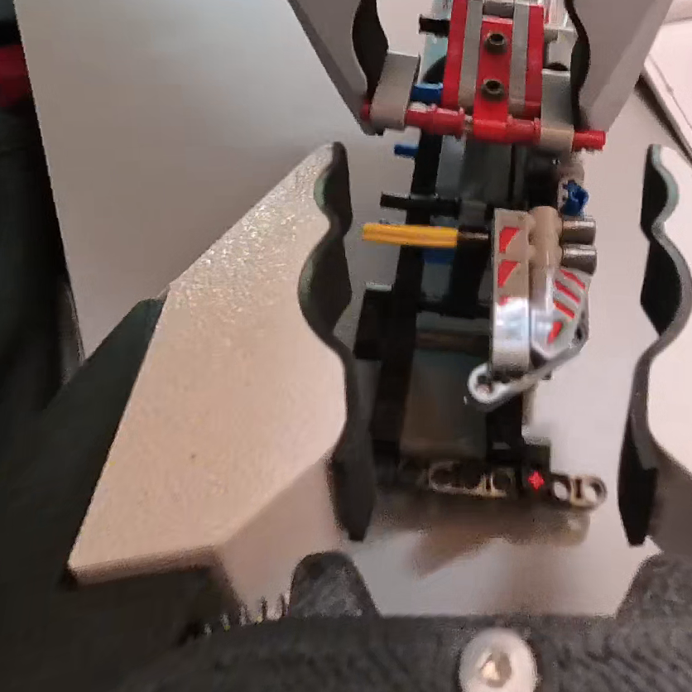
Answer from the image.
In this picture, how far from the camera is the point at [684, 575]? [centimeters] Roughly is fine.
Roughly 6 cm
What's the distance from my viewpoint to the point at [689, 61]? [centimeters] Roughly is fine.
Roughly 25 cm
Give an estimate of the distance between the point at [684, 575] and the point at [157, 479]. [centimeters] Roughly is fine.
Roughly 5 cm
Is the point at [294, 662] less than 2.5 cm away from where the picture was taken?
Nope
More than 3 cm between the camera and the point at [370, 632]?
Yep
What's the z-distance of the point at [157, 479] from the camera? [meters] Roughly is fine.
Roughly 0.08 m
